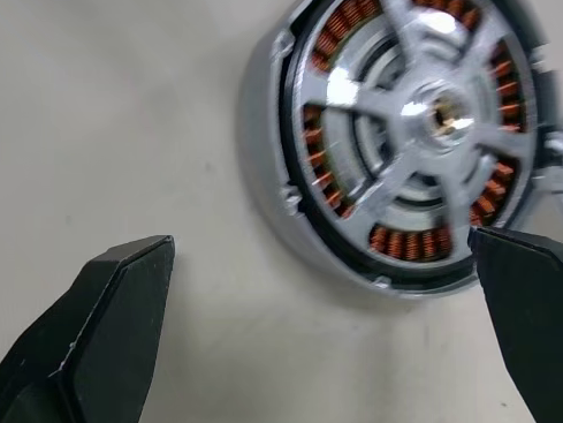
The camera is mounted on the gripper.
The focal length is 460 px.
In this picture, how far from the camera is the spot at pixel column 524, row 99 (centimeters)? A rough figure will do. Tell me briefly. 14 cm from the camera.
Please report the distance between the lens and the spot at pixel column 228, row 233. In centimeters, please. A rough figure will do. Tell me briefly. About 13 cm.
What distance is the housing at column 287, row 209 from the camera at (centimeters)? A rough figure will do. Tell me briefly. 12 cm or so.
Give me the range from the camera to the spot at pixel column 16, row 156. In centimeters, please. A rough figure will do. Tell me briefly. That's 11 cm.
